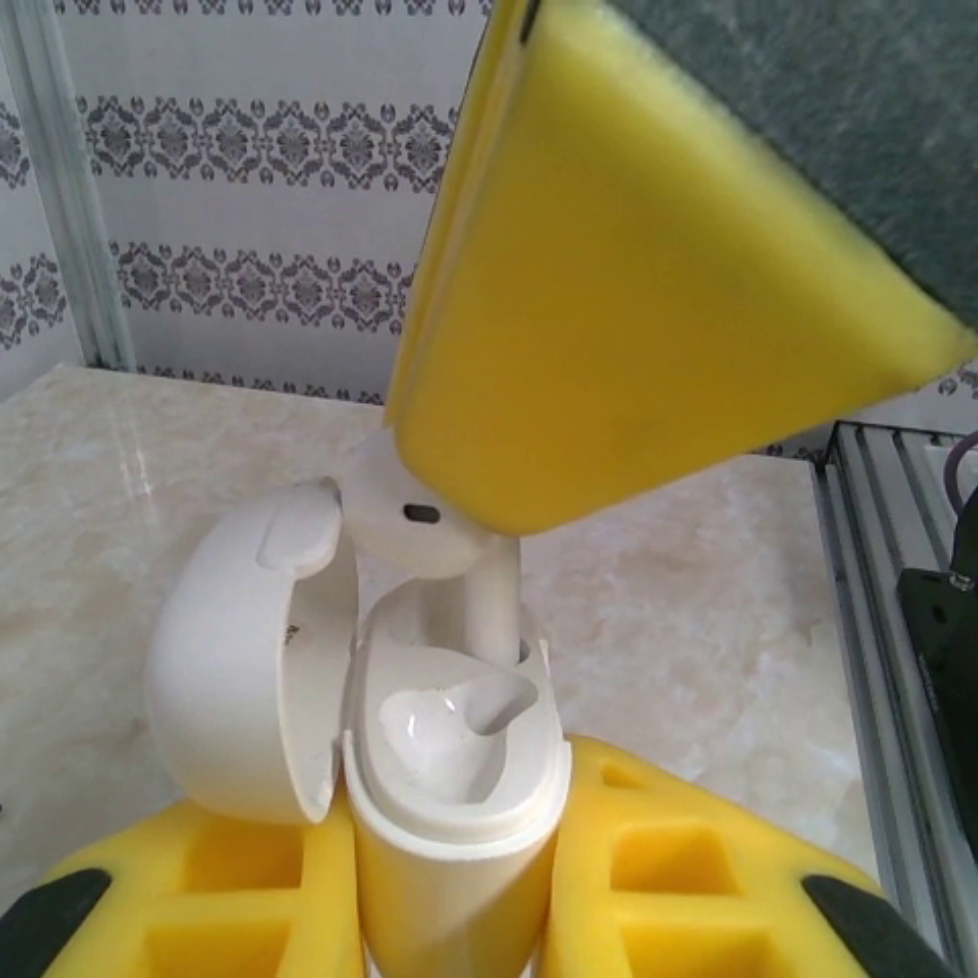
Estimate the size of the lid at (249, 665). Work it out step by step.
Physical span: about 3.2 cm
Endpoints: (230, 815), (271, 494)
Span in the image = sqrt((271 - 230)^2 + (815 - 494)^2) = 324 px
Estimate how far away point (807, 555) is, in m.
0.535
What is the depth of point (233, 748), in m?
0.068
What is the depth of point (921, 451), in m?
0.647
